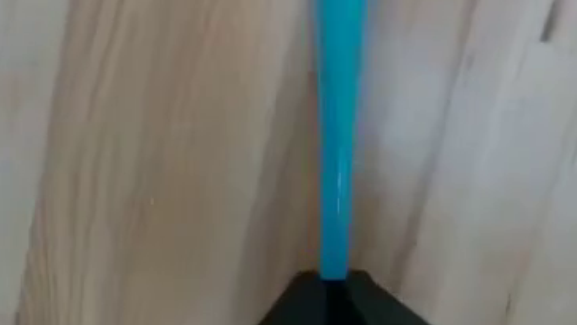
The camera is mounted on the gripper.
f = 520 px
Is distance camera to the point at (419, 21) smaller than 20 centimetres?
Yes.

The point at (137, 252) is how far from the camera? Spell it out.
Ten centimetres.

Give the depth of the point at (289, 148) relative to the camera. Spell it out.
Ten centimetres.

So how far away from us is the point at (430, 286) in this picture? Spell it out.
Ten centimetres.

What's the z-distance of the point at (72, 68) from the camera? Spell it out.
Ten centimetres.

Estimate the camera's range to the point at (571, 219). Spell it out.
Ten centimetres.

